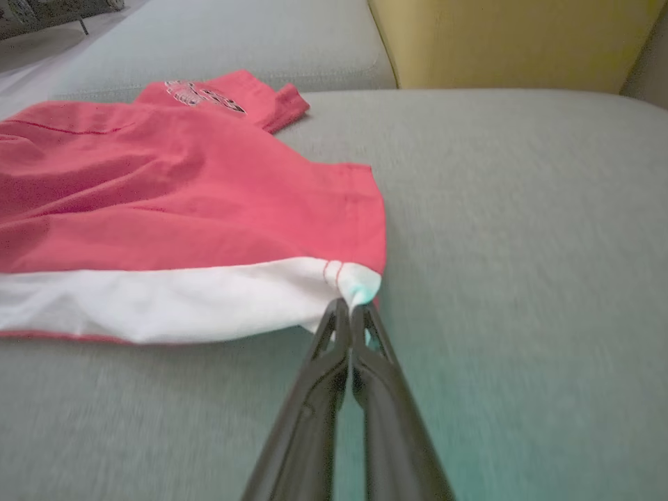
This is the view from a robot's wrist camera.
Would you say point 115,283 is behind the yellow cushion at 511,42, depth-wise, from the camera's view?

no

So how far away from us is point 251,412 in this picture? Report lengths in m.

0.149 m

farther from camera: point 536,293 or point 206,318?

point 536,293

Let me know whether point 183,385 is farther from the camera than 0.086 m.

yes

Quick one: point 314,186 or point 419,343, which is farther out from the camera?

point 314,186

